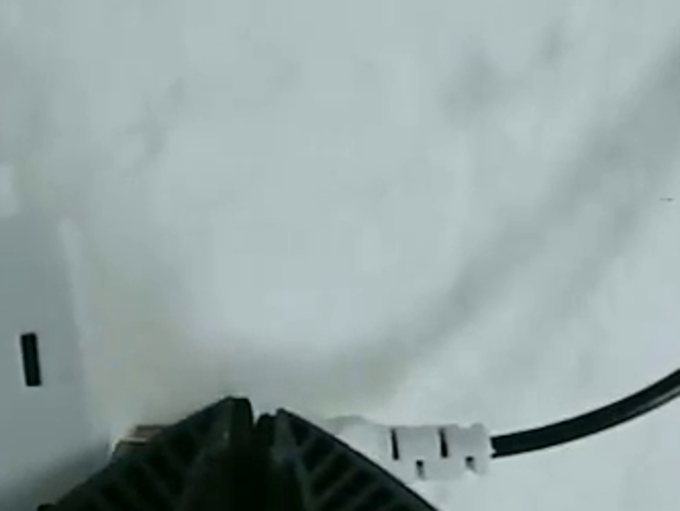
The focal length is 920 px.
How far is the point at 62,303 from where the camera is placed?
0.126m

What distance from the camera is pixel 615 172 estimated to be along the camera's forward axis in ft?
0.649

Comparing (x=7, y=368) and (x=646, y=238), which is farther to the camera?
(x=646, y=238)

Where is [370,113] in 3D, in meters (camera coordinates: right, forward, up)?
(0.005, 0.171, 0.026)

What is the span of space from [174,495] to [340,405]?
65 millimetres

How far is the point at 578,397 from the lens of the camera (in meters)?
0.200

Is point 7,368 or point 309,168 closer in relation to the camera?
point 7,368

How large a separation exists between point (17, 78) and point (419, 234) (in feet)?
0.255

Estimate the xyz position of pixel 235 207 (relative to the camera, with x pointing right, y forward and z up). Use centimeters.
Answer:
(-1.8, 16.4, 0.9)

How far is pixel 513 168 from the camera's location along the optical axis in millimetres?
188

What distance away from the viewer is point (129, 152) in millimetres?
156

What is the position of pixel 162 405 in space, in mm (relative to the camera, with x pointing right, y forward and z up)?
(-32, 163, -27)

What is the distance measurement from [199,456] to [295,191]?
0.062 meters

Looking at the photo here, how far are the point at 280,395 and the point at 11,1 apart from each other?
0.081 meters

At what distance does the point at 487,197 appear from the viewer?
186mm

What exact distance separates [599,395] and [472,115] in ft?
0.220

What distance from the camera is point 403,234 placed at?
6.99 inches

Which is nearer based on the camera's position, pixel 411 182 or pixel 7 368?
pixel 7 368

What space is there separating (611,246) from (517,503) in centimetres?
5.8

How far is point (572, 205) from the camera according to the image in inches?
7.69

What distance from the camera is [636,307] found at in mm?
204
